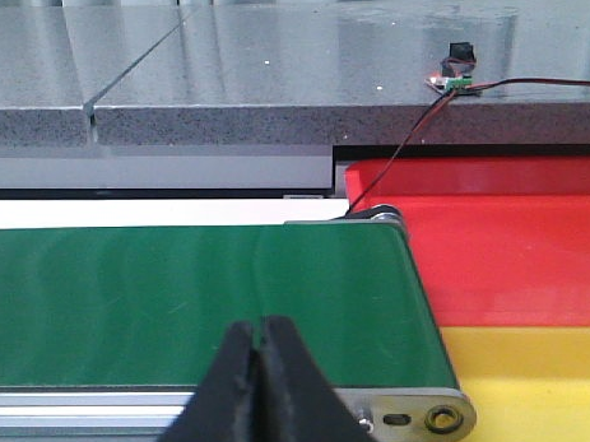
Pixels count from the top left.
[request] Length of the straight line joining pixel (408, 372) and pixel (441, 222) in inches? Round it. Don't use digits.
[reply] Eleven inches
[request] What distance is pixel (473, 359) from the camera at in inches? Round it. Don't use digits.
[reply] Fifteen inches
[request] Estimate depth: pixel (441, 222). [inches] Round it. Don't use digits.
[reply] Twenty-two inches
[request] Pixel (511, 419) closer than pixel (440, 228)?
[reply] Yes
